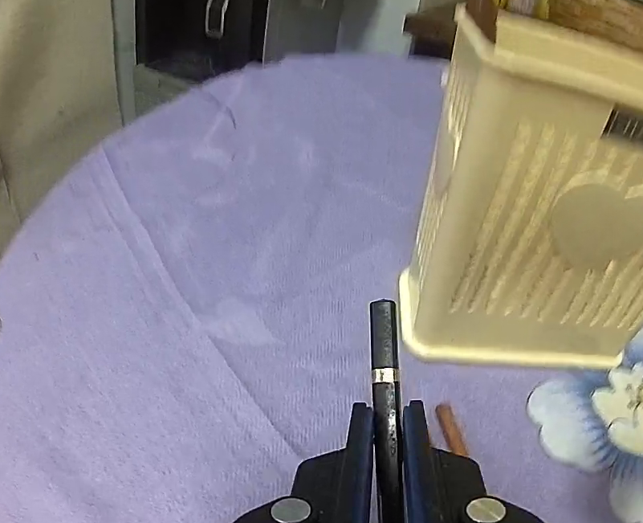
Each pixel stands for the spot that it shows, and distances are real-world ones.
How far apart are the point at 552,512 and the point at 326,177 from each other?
25.8cm

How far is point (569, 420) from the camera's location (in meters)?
0.215

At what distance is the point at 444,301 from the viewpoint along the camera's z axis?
0.713 ft

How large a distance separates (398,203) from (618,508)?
0.235 m

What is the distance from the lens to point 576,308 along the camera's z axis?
21.3 cm

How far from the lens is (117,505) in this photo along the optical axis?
172 millimetres

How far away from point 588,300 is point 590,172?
7.7 centimetres

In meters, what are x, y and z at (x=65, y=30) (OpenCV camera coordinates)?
(-0.486, -0.424, 0.751)

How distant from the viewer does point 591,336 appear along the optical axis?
227mm

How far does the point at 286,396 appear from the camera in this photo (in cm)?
21.9

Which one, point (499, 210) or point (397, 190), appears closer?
point (499, 210)

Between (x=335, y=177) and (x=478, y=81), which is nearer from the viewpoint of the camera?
(x=478, y=81)

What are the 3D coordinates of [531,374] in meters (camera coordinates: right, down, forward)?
(0.109, 0.059, 0.236)

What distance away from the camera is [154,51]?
2.935ft

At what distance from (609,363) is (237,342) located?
20.4 cm

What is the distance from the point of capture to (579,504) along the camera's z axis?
0.181 metres
